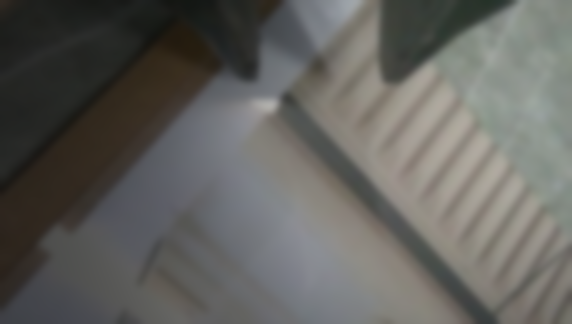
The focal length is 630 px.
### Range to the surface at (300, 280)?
approx. 0.162 meters

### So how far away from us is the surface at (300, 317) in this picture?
approx. 0.162 meters

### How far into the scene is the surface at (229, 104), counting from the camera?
approx. 0.152 meters

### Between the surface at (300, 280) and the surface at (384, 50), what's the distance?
approx. 0.064 meters

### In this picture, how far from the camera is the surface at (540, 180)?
approx. 0.210 meters

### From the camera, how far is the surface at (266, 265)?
approx. 0.158 meters

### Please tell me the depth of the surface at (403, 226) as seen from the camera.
approx. 0.178 meters

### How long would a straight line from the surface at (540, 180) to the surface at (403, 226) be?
approx. 0.063 meters

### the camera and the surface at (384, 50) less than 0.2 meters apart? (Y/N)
Y

